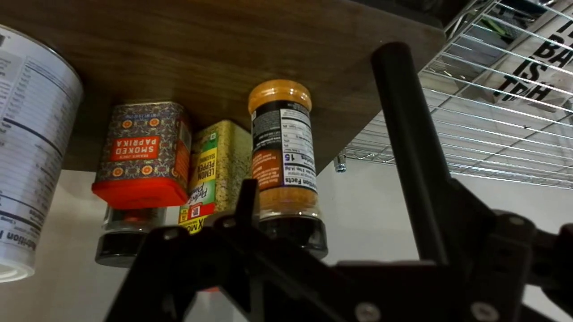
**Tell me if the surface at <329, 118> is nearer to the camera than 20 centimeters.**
nope

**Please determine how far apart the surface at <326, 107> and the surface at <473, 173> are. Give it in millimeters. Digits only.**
564

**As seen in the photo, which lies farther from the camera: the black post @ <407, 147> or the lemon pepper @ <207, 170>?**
lemon pepper

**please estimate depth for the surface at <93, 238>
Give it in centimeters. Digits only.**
45.2

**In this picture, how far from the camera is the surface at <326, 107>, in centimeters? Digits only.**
30.1

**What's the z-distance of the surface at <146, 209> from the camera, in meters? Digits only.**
0.300

